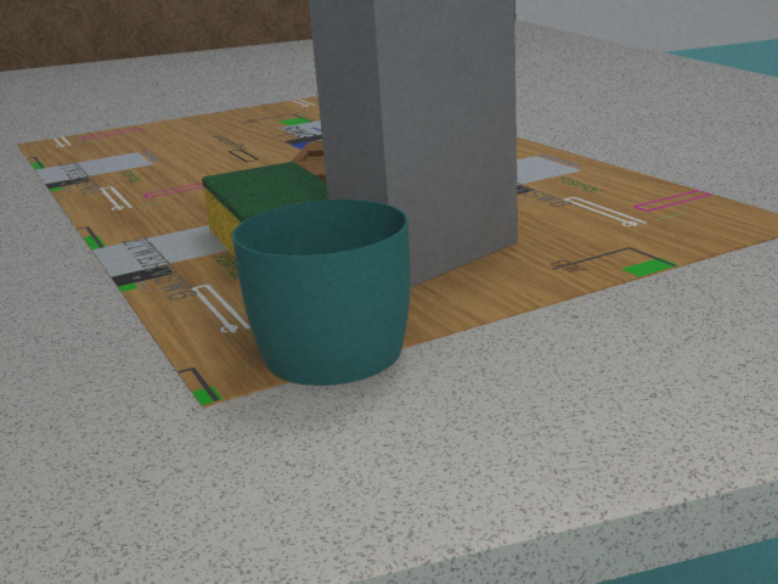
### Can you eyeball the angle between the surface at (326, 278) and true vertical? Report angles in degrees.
1°

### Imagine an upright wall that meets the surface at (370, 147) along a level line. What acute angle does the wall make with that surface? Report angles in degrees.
0°

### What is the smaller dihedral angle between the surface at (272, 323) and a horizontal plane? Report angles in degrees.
85°

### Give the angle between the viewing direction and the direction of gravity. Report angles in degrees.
68°

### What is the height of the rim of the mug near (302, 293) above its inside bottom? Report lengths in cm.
6 centimetres

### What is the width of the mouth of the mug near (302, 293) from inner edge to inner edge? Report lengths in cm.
7 centimetres

